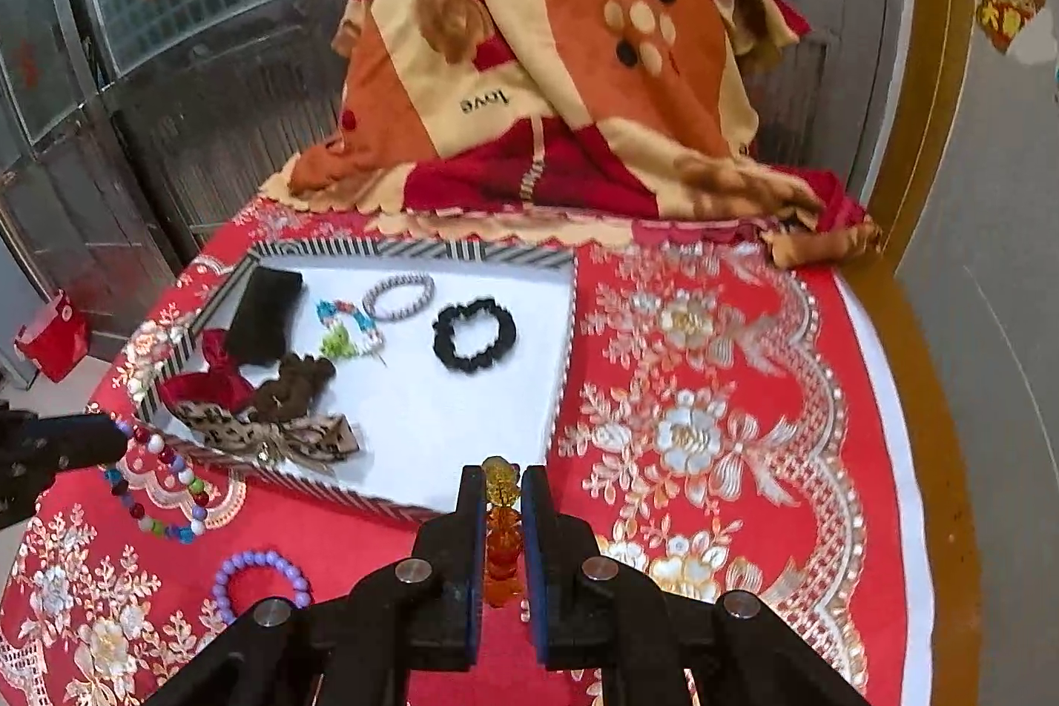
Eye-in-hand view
### Please state which is smaller in reality, the black scrunchie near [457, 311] or the striped tray near [420, 419].
Options: the black scrunchie | the striped tray
the black scrunchie

### Judging by the image, which way, down or up, should the striped tray near [420, 419] go to reach the black scrunchie?
Options: down | up
up

### In this image, would the red flowered cloth near [721, 452] be right or left of the striped tray near [420, 419]?
Options: left | right
right

### The red flowered cloth near [721, 452] stays put; if you carried the black scrunchie there, would you move it right or left across the image?
Options: right | left
right

### In image coordinates, must the black scrunchie move up or down to reach the red flowered cloth near [721, 452]?
Options: up | down
down

